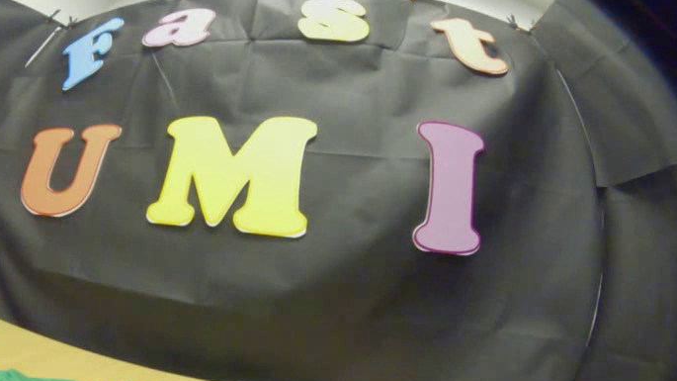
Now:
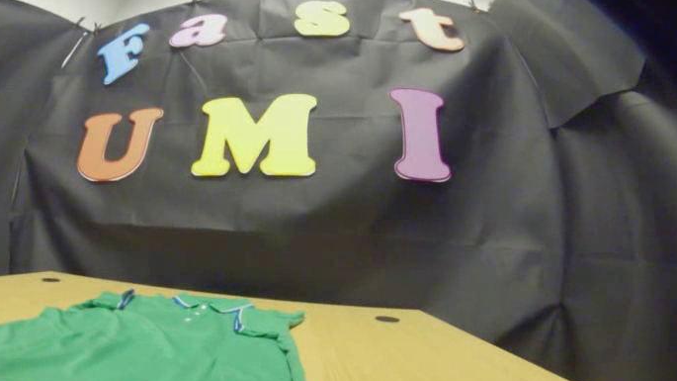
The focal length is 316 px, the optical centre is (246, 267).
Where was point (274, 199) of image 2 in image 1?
[248, 266]
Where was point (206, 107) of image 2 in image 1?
[172, 127]
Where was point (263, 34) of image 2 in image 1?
[256, 34]
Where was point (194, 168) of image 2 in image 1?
[149, 212]
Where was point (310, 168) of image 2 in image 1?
[300, 227]
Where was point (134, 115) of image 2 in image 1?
[88, 132]
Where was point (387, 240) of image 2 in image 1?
[387, 326]
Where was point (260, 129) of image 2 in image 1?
[238, 163]
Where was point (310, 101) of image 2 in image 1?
[309, 129]
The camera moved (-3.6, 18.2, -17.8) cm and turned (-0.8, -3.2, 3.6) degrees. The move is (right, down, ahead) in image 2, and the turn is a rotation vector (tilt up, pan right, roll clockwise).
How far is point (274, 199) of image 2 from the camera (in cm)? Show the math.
Match in image 1: (248, 266)
Lens distortion: too large to triangulate
Depth ~ 79.7 cm
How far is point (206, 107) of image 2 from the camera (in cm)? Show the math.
Match in image 1: (172, 127)
Lens distortion: too large to triangulate
Depth ~ 85.0 cm
